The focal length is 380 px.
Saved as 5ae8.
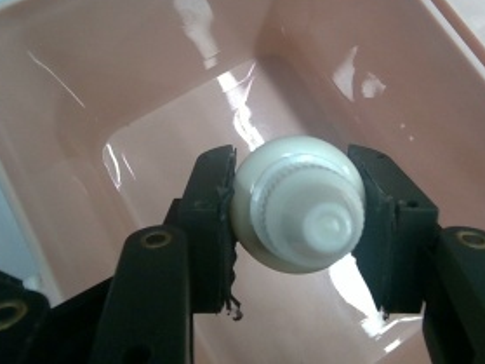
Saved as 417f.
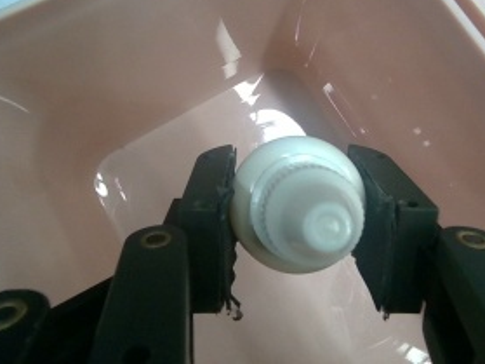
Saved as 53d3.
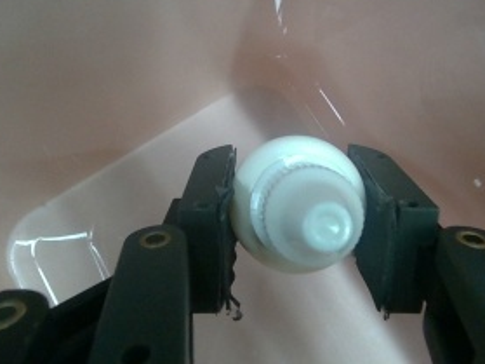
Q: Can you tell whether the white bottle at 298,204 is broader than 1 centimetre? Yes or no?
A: Yes
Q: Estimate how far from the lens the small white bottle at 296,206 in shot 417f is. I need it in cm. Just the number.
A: 7.5
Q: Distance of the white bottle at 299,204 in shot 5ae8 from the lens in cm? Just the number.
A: 7.5
